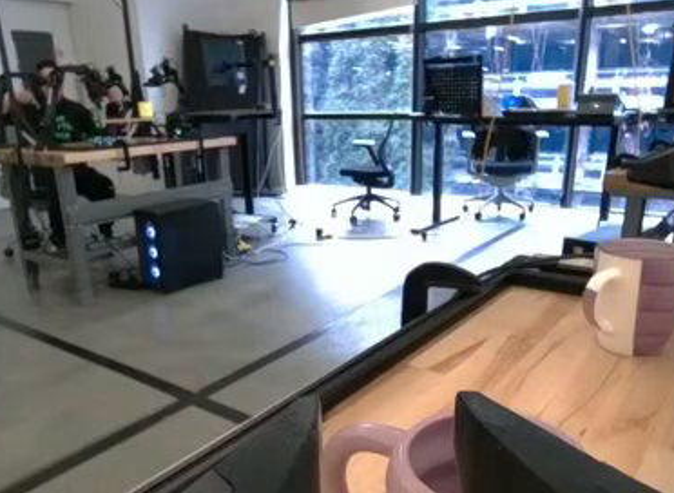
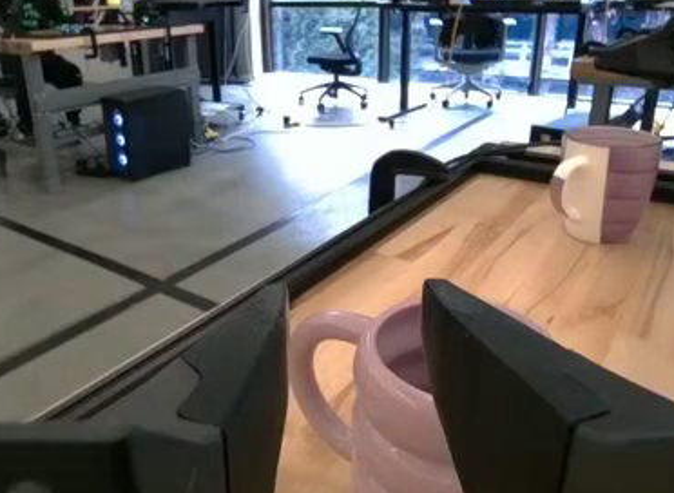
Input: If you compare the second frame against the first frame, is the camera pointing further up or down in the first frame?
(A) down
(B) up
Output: (B) up
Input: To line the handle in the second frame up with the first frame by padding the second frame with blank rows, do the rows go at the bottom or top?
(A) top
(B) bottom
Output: (A) top
